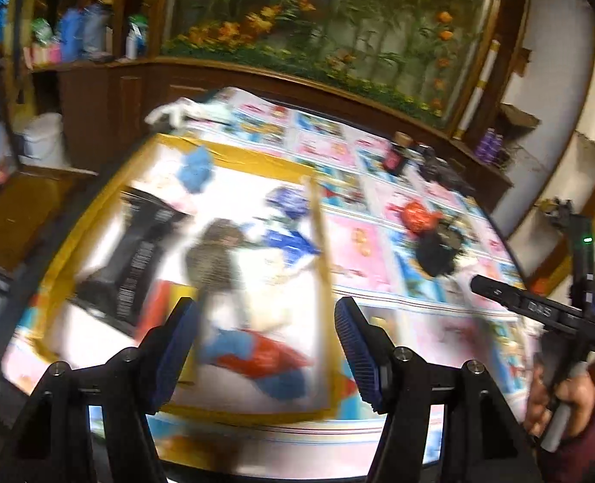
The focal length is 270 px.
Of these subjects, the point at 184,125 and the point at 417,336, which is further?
the point at 184,125

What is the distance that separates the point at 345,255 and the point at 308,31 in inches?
51.81

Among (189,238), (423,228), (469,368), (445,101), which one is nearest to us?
(469,368)

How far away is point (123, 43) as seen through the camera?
3.041 ft

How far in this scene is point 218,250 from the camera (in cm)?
20.4

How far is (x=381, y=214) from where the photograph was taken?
16.41 inches

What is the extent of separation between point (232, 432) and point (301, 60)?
1.50m

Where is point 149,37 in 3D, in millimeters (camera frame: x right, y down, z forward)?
(-760, -1109, 947)

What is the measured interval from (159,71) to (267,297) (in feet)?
4.87

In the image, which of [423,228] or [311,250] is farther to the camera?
[423,228]

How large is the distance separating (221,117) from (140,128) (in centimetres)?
122.0

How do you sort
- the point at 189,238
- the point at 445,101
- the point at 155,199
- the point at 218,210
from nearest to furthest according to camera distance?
the point at 155,199
the point at 189,238
the point at 218,210
the point at 445,101

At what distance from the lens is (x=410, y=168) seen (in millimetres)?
638

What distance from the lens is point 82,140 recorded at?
3.800 ft

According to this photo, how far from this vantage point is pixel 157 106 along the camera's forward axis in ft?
4.04

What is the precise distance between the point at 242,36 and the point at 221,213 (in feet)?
4.18

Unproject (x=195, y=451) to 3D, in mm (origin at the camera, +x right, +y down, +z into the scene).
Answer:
(-64, 148, 131)

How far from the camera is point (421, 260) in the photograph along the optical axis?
13.82 inches

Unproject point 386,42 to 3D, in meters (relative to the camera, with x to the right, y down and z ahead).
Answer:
(0.528, -1.071, 1.097)

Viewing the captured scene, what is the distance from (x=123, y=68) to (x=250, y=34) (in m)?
0.71

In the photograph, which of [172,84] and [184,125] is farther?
[172,84]

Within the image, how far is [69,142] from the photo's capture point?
45.26 inches

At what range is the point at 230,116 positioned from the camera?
0.47 m
